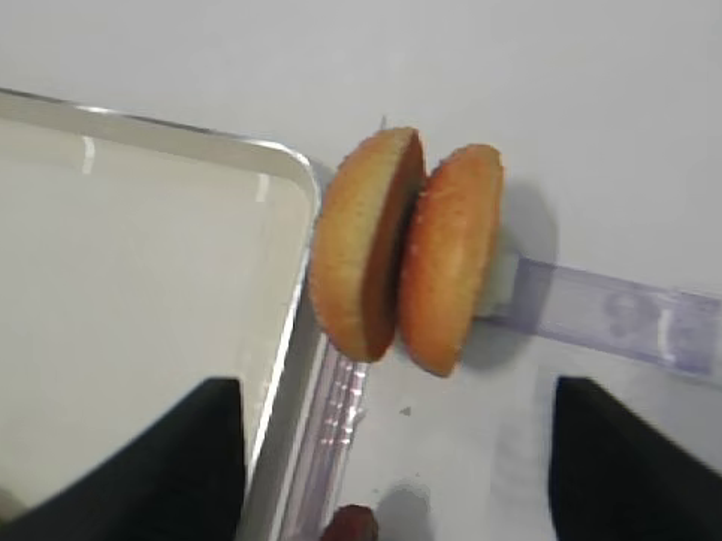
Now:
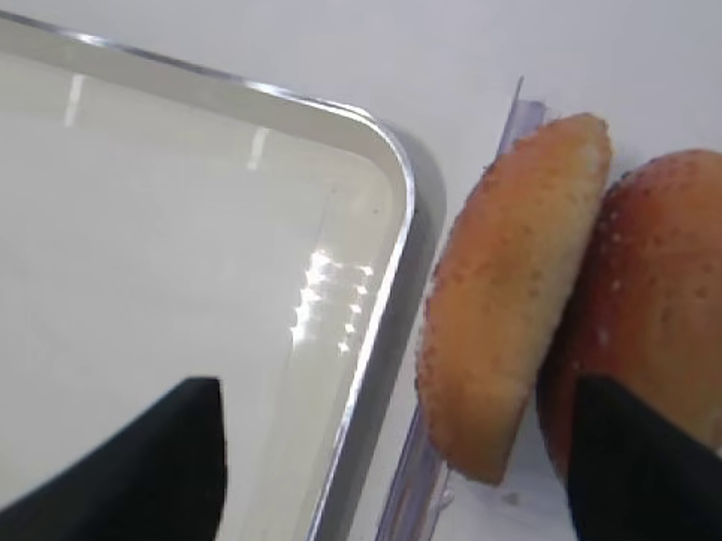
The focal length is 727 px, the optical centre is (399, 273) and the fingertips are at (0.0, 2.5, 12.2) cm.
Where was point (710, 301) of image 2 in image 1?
[463, 216]
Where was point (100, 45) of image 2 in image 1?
[107, 112]
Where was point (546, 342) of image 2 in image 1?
[368, 242]
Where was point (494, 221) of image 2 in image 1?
[340, 181]
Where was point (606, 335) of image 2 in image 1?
[414, 248]
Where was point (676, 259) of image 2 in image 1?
[447, 197]
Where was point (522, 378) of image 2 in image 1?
[357, 264]
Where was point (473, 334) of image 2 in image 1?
[329, 243]
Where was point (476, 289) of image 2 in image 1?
[330, 218]
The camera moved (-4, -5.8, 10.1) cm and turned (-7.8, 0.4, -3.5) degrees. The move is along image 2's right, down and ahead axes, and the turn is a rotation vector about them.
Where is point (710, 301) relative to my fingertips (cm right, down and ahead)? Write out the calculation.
In image 1: (463, 216)
Lens distortion: small
Without the rotation = (463, 216) rotated by (7.8, -0.4, 3.5) degrees = (466, 119)
Shift in x = 466 - 710 = -244 px
Pixels from centre = 466 - 399 = 67 px
Depth = (focal length * move right - pixels from centre * move ahead) / shift = (727 * (-4) - 67 * 10.1) / (-244) = (-2908 - 676.7) / (-244) = -3584.7 / (-244) = 14.7 cm
Right of the camera = (x - centre x) * depth / focal length = (710 - 399) * 14.7 / 727 = 6.3 cm
Down from the camera = (y - centre y) * depth / focal length = (301 - 273) * 14.7 / 727 = 0.6 cm
Offset = (right, down, depth) - fingertips = (6.3, 0.6, 14.7) - (0.0, 2.5, 12.2) = (6.3, -1.9, 2.5) cm
Would the fingertips close on that exact spot? no
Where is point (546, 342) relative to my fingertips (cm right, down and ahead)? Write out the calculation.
In image 1: (368, 242)
Lens distortion: small
Without the rotation = (368, 242) rotated by (7.8, -0.4, 3.5) degrees = (367, 140)
Shift in y = 140 - 342 = -202 px
Pixels from centre = 140 - 273 = -133 px
Depth = (focal length * move down - pixels from centre * move ahead) / shift = (727 * (-5.8) - (-133) * 10.1) / (-202) = (-4216.6 - (-1343.3)) / (-202) = -2873.3 / (-202) = 14.2 cm
Right of the camera = (x - centre x) * depth / focal length = (546 - 399) * 14.2 / 727 = 2.9 cm
Down from the camera = (y - centre y) * depth / focal length = (342 - 273) * 14.2 / 727 = 1.3 cm
Offset = (right, down, depth) - fingertips = (2.9, 1.3, 14.2) - (0.0, 2.5, 12.2) = (2.9, -1.2, 2.0) cm
Would the fingertips close on that exact spot? no
